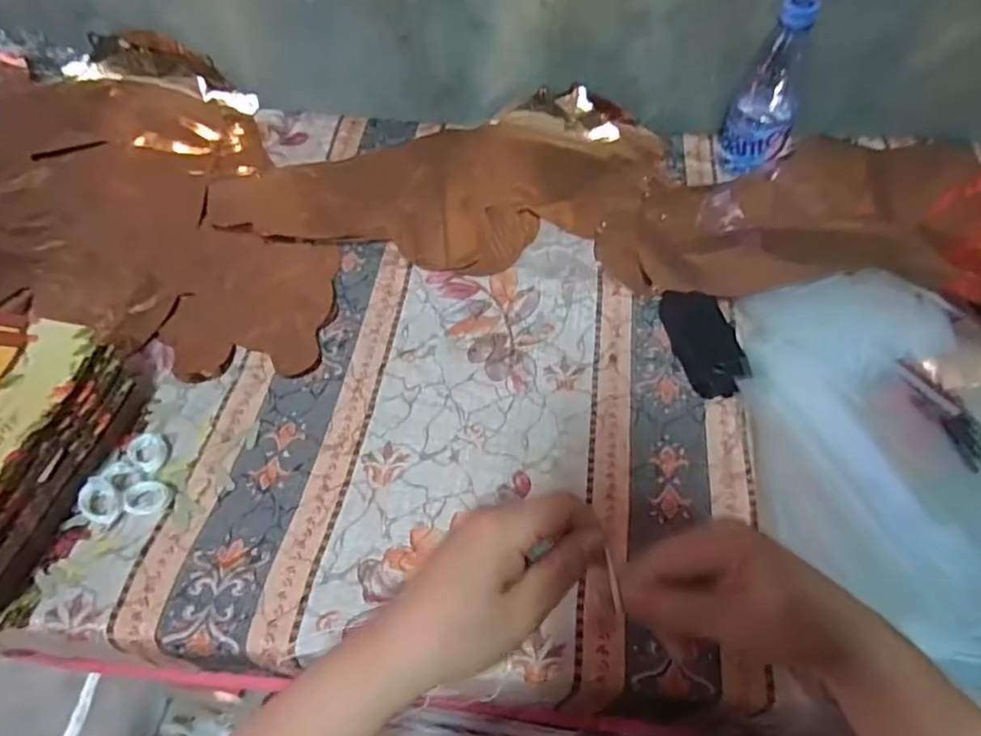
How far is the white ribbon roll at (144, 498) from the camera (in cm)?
44.6
